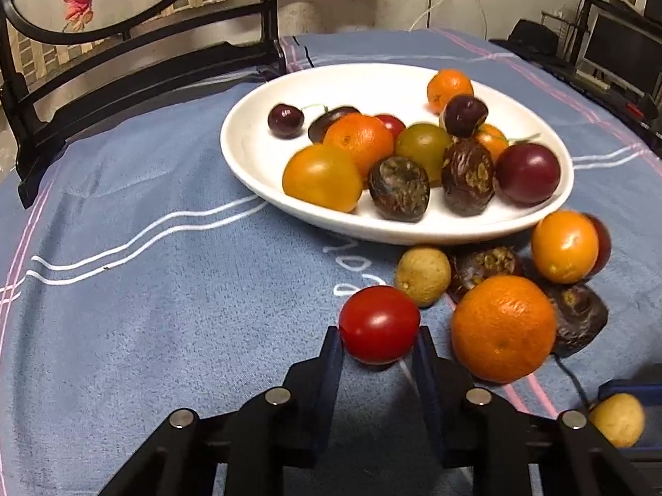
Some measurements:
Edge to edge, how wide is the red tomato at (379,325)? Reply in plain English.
Best guess: 29 mm.

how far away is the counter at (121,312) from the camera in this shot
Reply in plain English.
About 130 mm.

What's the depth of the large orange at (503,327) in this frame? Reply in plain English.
The depth is 106 mm.

